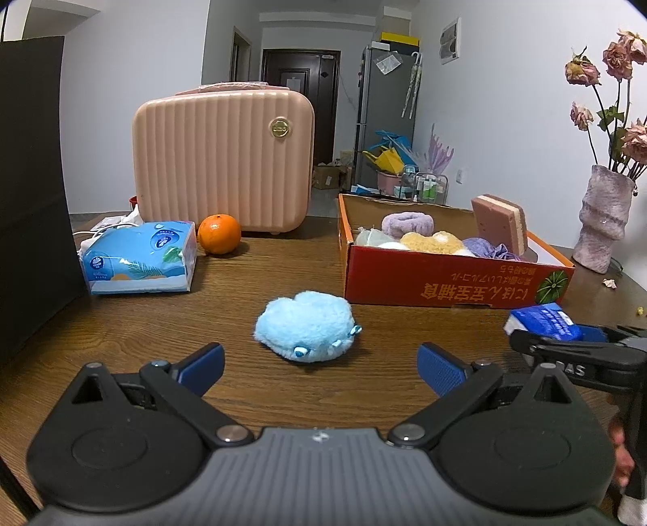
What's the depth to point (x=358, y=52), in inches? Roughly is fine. 145 in
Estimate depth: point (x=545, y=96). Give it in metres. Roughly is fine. 0.82 m
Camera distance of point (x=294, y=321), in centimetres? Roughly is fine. 24 cm
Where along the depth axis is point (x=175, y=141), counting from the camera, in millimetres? 402 mm
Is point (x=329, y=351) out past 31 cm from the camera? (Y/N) N
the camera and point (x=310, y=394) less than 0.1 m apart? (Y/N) N
